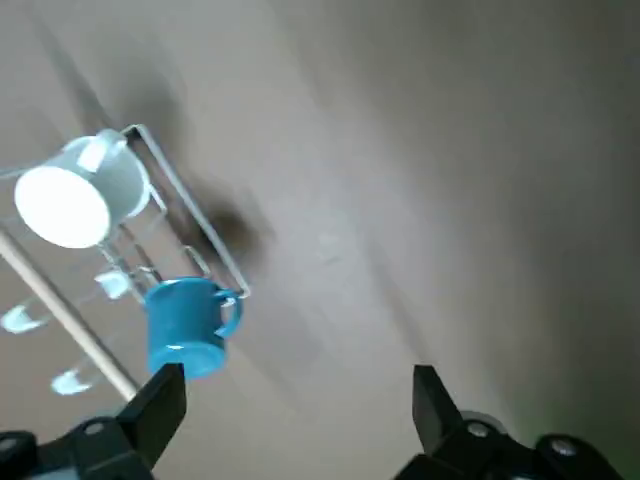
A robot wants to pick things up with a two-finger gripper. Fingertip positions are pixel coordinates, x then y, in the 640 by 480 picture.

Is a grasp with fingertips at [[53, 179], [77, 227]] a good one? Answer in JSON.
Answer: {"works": false, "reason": "too_narrow"}

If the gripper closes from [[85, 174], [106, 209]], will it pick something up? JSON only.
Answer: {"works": false, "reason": "too_narrow"}

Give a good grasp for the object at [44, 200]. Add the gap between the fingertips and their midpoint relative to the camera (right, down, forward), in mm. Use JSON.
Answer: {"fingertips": [[55, 142], [103, 248]], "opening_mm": 88, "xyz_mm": [-192, -38, 306]}

